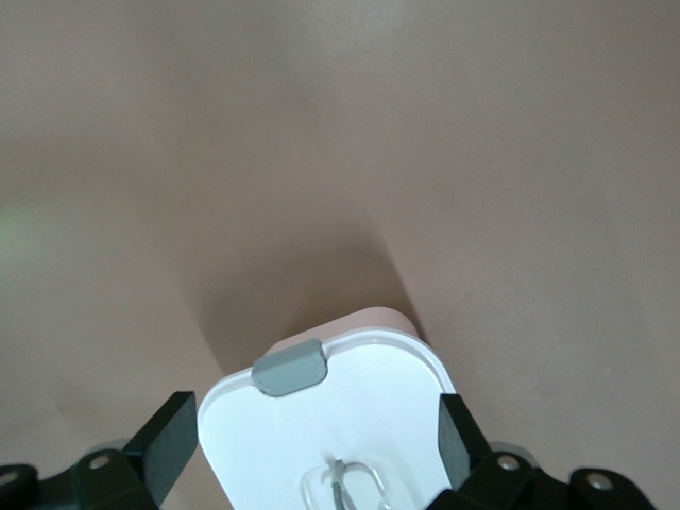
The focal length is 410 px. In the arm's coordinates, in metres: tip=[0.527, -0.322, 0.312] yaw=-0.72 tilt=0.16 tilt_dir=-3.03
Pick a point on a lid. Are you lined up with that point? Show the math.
Lid: pixel (326, 425)
Spot straight below the gripper: (364, 255)
Offset right in the image ≈ -0.025 m
Offset up in the image ≈ -0.118 m
Image right, in the arm's axes = (cos(yaw), sin(yaw)) = (cos(-0.72), sin(-0.72)) = (0.752, -0.659)
Image up, in the arm's axes = (-sin(yaw), cos(yaw)) = (0.659, 0.752)
Move = offset right × image right + offset up × image up = -0.025 × (0.752, -0.659) + (-0.118) × (0.659, 0.752) = (-0.097, -0.072) m
Goal = tip + move = (0.527, -0.322) + (-0.097, -0.072) = (0.430, -0.394) m
Distance to move = √((-0.097)² + (-0.072)²) = 0.121 m
Lined up (within 0.02 m)? 0.121 ≥ 0.02, so no
